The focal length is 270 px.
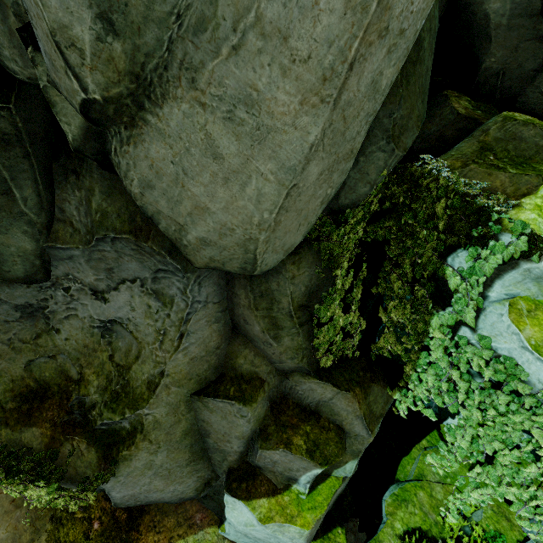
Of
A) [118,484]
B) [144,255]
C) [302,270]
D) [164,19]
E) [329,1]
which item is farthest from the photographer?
[118,484]

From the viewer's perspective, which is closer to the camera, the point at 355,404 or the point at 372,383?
the point at 355,404

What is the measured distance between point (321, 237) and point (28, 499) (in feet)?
22.7

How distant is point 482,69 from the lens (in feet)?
20.1

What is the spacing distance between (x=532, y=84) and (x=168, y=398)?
9.77 m

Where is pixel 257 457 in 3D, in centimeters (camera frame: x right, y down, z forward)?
(-28, 366, 534)

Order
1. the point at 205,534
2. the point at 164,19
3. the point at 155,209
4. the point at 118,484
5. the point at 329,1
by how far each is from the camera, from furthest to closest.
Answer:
1. the point at 205,534
2. the point at 118,484
3. the point at 155,209
4. the point at 164,19
5. the point at 329,1

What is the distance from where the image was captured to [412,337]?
500 cm

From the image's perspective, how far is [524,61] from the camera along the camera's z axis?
5.67 meters

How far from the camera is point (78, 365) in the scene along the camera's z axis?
4.88m

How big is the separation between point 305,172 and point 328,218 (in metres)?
1.99

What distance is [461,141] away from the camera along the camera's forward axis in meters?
5.46

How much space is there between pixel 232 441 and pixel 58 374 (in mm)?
3421

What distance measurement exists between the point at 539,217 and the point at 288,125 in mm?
3892

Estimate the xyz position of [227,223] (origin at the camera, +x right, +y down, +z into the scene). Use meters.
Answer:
(-0.50, -0.55, 3.14)

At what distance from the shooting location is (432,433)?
34.2 ft

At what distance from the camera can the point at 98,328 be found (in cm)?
479

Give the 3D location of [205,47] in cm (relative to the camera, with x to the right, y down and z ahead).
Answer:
(-51, -174, 212)

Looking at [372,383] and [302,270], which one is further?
[372,383]

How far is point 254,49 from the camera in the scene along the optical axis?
206 cm

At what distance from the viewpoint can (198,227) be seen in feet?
10.6

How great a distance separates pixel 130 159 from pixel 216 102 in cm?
113

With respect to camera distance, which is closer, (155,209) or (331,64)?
(331,64)
